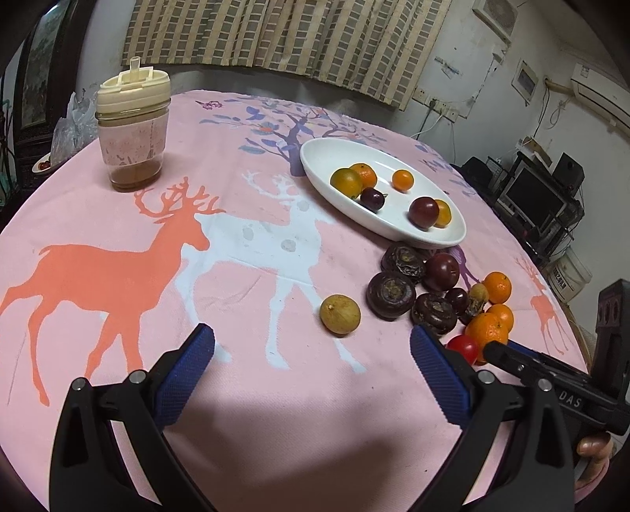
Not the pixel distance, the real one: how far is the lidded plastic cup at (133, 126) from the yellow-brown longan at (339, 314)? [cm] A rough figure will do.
24 cm
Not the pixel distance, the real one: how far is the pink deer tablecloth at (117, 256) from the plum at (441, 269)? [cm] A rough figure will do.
28 cm
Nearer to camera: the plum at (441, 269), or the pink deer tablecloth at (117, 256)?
The pink deer tablecloth
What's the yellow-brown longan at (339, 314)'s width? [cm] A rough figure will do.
3 cm
